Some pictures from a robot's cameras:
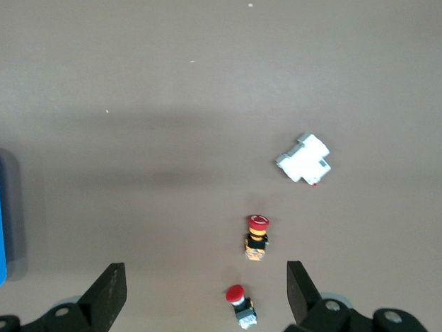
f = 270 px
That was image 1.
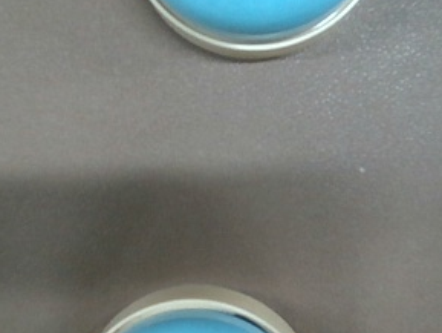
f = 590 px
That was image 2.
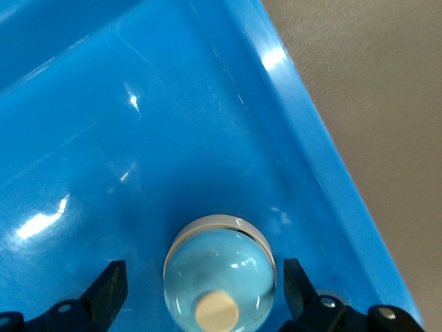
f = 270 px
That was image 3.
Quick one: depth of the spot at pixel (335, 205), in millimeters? 127
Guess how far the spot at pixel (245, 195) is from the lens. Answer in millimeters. 156
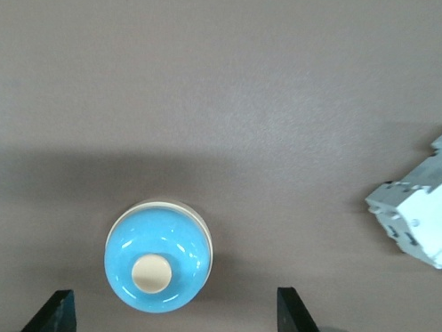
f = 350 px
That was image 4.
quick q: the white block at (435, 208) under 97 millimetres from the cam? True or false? False
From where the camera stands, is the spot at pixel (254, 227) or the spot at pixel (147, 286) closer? spot at pixel (147, 286)
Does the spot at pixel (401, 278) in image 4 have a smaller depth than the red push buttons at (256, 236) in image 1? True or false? True
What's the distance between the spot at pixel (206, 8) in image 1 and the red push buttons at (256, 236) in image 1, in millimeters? 391
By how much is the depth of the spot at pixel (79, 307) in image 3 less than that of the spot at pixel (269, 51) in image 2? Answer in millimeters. 39
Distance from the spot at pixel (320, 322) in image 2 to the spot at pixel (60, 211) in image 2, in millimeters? 74
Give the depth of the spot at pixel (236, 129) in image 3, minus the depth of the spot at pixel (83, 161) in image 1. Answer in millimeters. -336
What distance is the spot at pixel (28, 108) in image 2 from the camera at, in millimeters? 153
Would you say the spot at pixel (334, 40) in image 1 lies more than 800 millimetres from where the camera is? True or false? False
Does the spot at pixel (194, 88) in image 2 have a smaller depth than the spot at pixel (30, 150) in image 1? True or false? True
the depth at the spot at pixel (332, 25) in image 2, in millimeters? 143
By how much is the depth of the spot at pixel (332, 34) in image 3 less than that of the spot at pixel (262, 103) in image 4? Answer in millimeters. 62
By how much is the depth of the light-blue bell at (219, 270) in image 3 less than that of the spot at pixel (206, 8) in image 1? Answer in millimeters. 307
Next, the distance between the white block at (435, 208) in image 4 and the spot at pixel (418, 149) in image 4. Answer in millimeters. 47
